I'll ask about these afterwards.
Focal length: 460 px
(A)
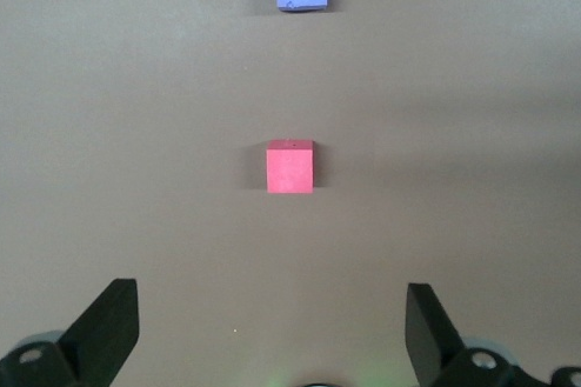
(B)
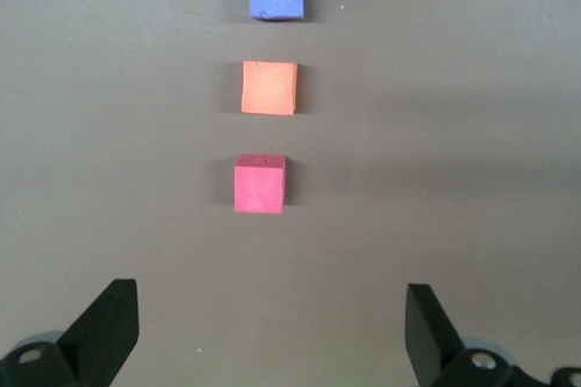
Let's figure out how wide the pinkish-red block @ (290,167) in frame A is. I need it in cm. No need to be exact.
6 cm
